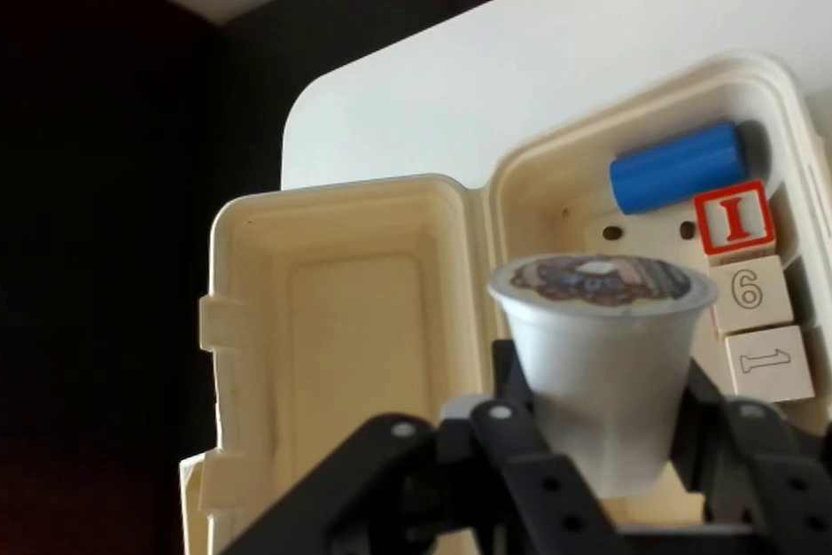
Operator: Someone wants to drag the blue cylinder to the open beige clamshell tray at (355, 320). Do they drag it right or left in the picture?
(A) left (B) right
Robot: A
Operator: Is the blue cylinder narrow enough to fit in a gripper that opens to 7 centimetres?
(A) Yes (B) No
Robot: A
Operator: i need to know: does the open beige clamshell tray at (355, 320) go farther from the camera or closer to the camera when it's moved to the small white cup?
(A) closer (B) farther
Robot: A
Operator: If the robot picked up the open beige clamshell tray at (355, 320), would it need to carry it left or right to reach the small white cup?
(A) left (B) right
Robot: B
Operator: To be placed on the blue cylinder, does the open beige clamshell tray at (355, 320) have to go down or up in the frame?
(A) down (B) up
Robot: B
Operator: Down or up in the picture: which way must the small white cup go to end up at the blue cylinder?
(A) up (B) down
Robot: A
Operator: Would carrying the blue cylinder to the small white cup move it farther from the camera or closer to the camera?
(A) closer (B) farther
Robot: A
